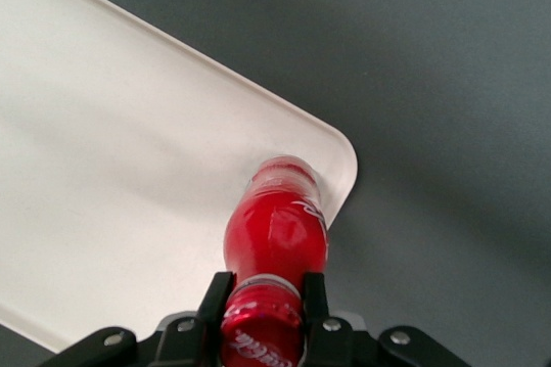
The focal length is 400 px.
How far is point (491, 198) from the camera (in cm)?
32.4
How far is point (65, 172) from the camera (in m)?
0.316
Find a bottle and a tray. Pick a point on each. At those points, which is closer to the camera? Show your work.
Bottle: at (275, 238), depth ≈ 15.6 cm
Tray: at (111, 146), depth ≈ 31.6 cm
Depths: 15.6 < 31.6
Closer: bottle
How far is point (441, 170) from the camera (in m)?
0.322
